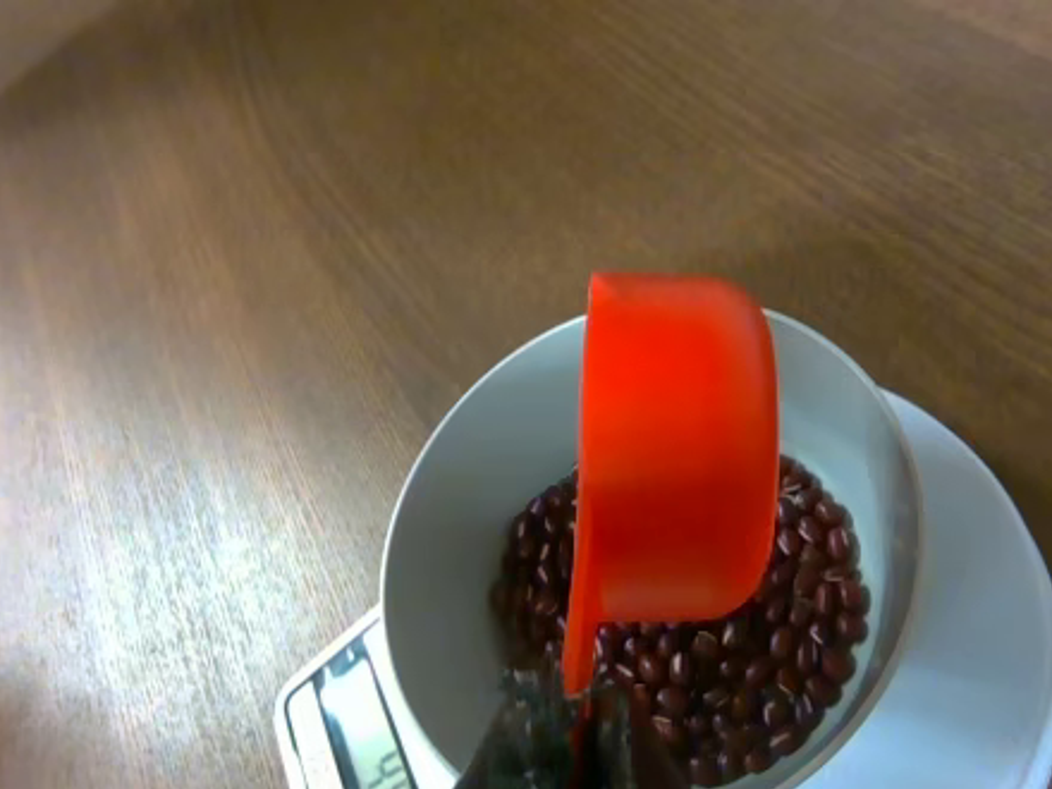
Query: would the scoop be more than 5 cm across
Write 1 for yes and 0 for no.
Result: 0
